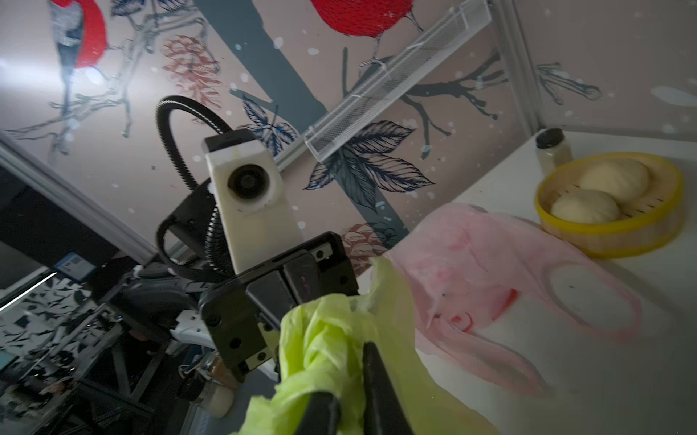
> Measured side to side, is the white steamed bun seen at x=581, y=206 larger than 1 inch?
Yes.
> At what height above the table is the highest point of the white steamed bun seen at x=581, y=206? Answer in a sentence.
Its top is 3.0 inches up.
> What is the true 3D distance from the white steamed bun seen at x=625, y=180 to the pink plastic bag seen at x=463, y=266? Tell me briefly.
About 10.6 inches.
